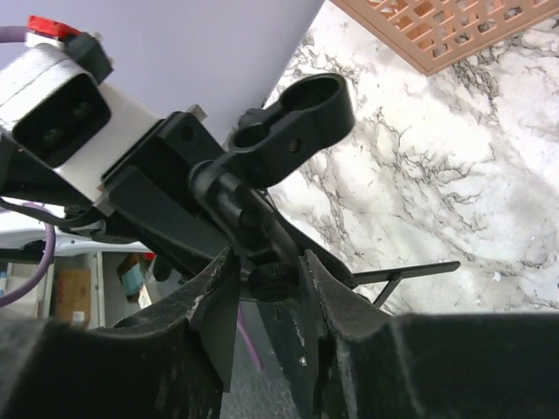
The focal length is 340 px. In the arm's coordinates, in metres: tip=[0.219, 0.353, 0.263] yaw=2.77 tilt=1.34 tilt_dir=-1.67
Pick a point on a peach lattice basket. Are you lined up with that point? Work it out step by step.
Peach lattice basket: at (433, 34)
Where the gripper would land if lowered straight down: (268, 256)
Gap right in the picture ≈ 0.021 m
Gap up in the picture ≈ 0.238 m
Picture right, in the arm's axes = (cos(yaw), sin(yaw)) = (cos(2.77), sin(2.77)) = (-0.932, 0.363)
Picture up, in the arm's axes = (-sin(yaw), cos(yaw)) = (-0.363, -0.932)
Move = gap right × picture right + gap up × picture up = 0.021 × (-0.932, 0.363) + 0.238 × (-0.363, -0.932) = (-0.106, -0.214) m
New position = tip + move = (0.219, 0.353) + (-0.106, -0.214) = (0.113, 0.139) m
Length of the move = √((-0.106)² + (-0.214)²) = 0.239 m
Lined up (within 0.02 m)? 0.239 ≥ 0.02, so no
